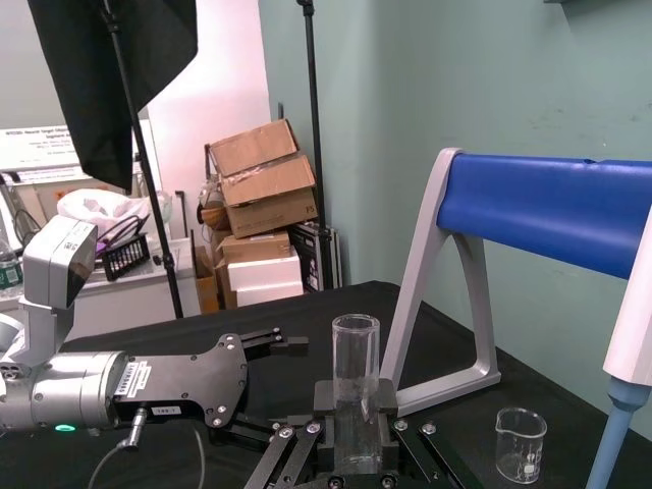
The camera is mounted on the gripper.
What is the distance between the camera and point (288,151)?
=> About 177.3 centimetres from the camera.
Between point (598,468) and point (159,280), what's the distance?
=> Somewhere around 113.5 centimetres.
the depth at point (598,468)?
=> About 21.7 centimetres.
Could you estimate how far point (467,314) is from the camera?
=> Maybe 105.5 centimetres.
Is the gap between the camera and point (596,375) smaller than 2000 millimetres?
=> yes
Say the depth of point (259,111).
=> I'd say 255.9 centimetres.
